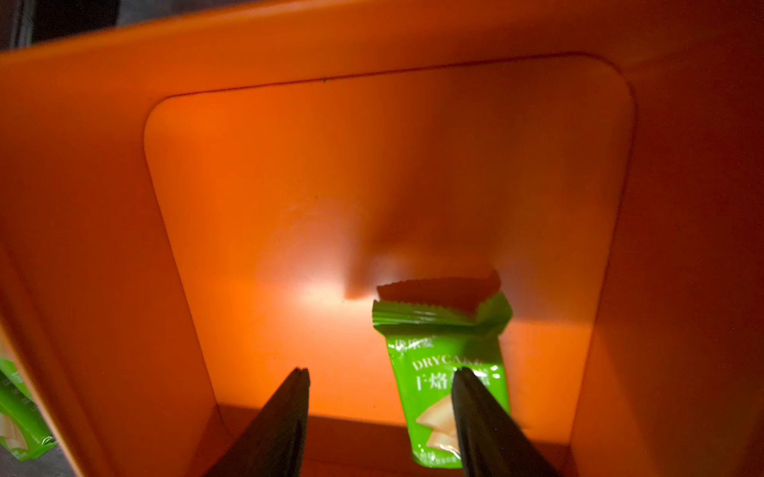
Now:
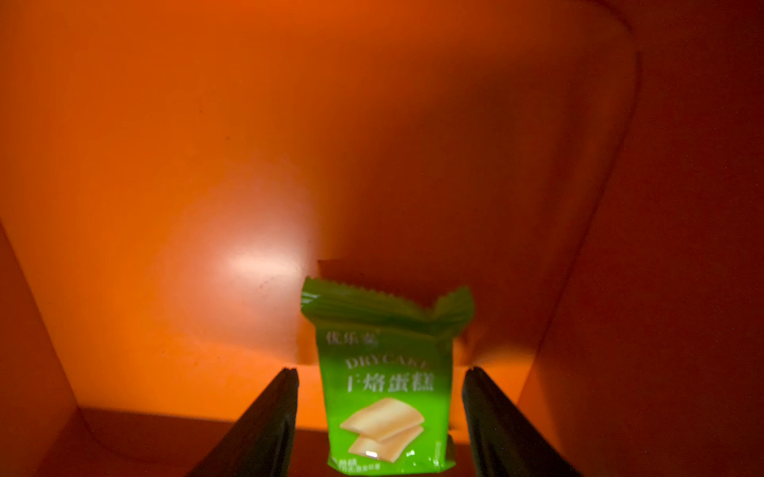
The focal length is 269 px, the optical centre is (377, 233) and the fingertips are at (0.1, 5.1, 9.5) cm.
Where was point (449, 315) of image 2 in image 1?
[490, 318]
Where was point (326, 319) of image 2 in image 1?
[392, 331]
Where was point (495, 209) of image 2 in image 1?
[523, 222]
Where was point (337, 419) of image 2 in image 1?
[413, 415]
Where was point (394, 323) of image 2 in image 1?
[446, 328]
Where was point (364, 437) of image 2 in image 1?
[438, 431]
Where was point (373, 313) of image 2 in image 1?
[428, 323]
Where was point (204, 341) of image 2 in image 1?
[302, 348]
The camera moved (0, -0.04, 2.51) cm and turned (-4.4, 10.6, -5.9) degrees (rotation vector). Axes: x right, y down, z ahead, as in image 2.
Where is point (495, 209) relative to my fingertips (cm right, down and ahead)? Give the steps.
Same point in image 1: (523, 222)
Lens distortion: small
Corrected for the turn = (523, 222) rotated by (4.4, -10.6, 5.9) degrees = (466, 214)
Disparity in x = 466 - 495 = -29 px
Pixels from centre = 466 - 377 = 89 px
Depth = (focal length * move right - pixels from centre * move ahead) / disparity = (269 * 0 - 89 * 2.51) / (-29) = (0 - 223.39) / (-29) = -223.39 / (-29) = 7.7 cm
Right of the camera = (x - centre x) * depth / focal length = (495 - 377) * 7.7 / 269 = 3.4 cm
Down from the camera = (y - centre y) * depth / focal length = (209 - 233) * 7.7 / 269 = -0.7 cm
From the fingertips = (right, down, depth) - fingertips = (3.4, -0.7, 7.7) - (0.1, 5.1, 9.5) = (3.3, -5.8, -1.8) cm
Between the fingers? no
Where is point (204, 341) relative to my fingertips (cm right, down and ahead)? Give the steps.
Same point in image 1: (302, 348)
Lens distortion: small
Corrected for the turn = (302, 348) rotated by (4.4, -10.6, 5.9) degrees = (237, 321)
Disparity in x = 237 - 204 = 33 px
Pixels from centre = 237 - 377 = -140 px
Depth = (focal length * move right - pixels from centre * move ahead) / disparity = (269 * 0 - (-140) * 2.51) / 33 = (0 - (-351.4)) / 33 = 351.4 / 33 = 10.6 cm
Right of the camera ~ -6.8 cm
Down from the camera ~ 4.0 cm
From the fingertips = (right, down, depth) - fingertips = (-6.8, 4.0, 10.6) - (0.1, 5.1, 9.5) = (-6.9, -1.1, 1.1) cm
Between the fingers? no
